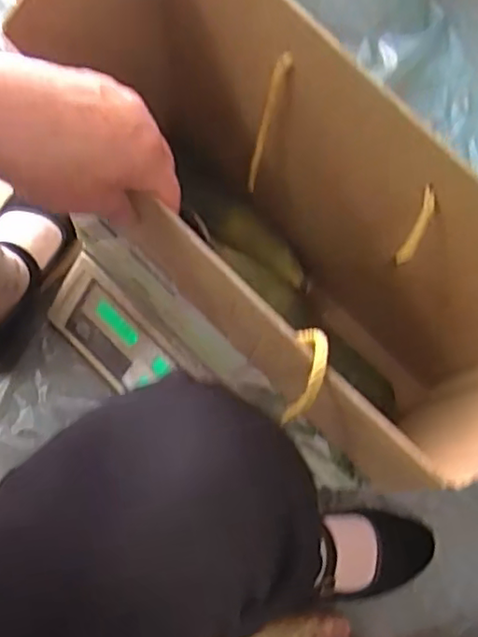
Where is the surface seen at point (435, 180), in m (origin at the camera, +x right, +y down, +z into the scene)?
(0.114, -0.078, 0.385)

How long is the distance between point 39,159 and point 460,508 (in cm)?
59.7

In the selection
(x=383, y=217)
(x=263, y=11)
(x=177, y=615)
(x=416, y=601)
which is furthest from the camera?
(x=416, y=601)

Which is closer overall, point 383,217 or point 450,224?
point 450,224

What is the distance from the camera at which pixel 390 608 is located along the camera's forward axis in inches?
25.98

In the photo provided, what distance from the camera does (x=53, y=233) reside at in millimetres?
663

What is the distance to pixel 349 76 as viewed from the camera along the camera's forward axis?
38.0 cm

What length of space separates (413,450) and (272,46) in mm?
291

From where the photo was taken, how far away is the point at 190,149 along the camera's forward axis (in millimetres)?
587

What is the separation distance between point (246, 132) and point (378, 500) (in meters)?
0.40

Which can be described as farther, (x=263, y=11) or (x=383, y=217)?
(x=383, y=217)

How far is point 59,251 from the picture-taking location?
0.68m

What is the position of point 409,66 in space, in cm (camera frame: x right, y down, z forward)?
(20.9, -30.7, 83.3)

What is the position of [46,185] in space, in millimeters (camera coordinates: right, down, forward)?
(-91, -61, 297)

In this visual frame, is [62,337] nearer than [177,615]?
No

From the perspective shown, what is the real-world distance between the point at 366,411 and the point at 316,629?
369 mm

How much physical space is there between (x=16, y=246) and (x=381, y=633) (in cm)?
56.9

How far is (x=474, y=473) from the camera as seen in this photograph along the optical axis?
1.027 feet

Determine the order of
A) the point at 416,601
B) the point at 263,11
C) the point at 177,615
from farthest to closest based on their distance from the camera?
the point at 416,601, the point at 263,11, the point at 177,615

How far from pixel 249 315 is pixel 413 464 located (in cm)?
11.7

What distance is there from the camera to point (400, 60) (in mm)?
833

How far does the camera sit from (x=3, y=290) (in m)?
0.59

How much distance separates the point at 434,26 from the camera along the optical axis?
0.85 m
